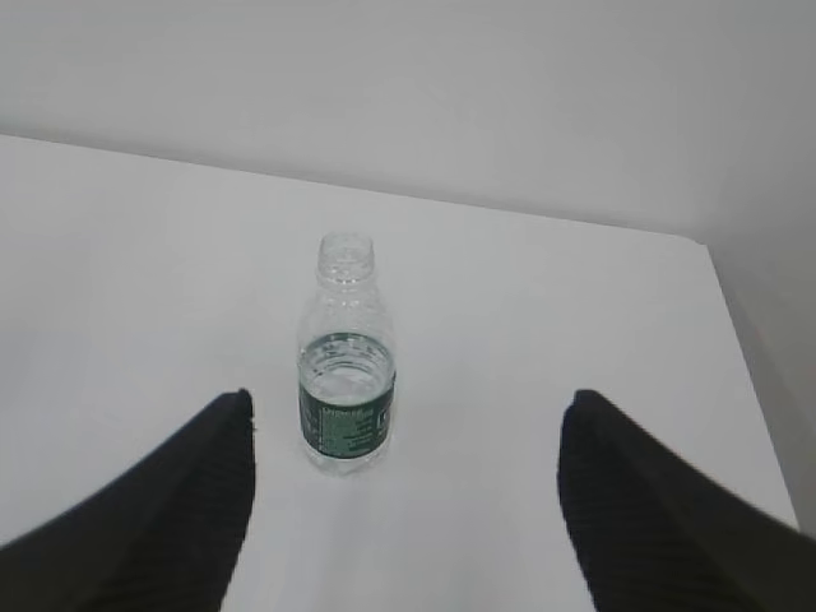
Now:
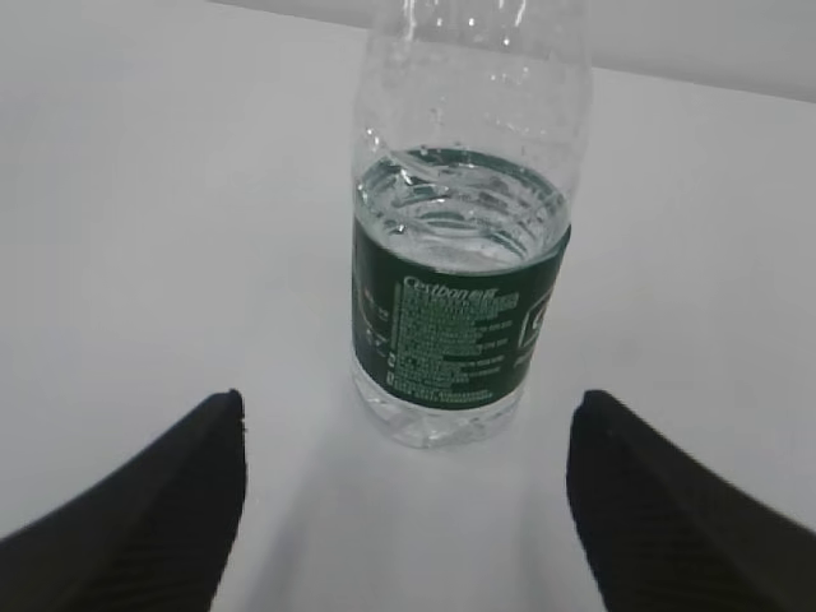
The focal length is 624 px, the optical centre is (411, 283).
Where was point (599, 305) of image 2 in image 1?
[436, 384]
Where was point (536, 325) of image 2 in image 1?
[385, 417]
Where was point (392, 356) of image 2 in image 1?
[320, 438]
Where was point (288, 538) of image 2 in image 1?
[277, 527]
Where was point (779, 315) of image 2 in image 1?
[532, 381]
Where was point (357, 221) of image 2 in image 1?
[300, 382]
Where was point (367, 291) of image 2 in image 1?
[307, 410]
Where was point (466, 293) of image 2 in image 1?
[349, 412]
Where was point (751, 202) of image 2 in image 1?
[530, 305]
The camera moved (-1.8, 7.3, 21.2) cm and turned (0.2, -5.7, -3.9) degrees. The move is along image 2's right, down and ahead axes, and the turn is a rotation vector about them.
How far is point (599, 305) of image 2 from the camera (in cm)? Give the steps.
Match in image 1: (436, 384)
Lens distortion: small
Without the rotation = (436, 384) rotated by (-0.2, 5.7, 3.9) degrees = (492, 391)
Parallax in x = 492 - 599 = -107 px
Pixels from centre = 492 - 411 = 81 px
Depth = (focal length · move right - pixels from centre · move ahead) / parallax = (624 · (-1.8) - 81 · 21.2) / (-107) = (-1123.2 - 1717.2) / (-107) = -2840.4 / (-107) = 26.5 cm
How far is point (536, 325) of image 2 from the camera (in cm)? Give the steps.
Match in image 1: (385, 417)
Lens distortion: small
Without the rotation = (385, 417) rotated by (-0.2, 5.7, 3.9) degrees = (438, 419)
Parallax in x = 438 - 536 = -98 px
Pixels from centre = 438 - 411 = 27 px
Depth = (focal length · move right - pixels from centre · move ahead) / parallax = (624 · (-1.8) - 27 · 21.2) / (-98) = (-1123.2 - 572.4) / (-98) = -1695.6 / (-98) = 17.3 cm
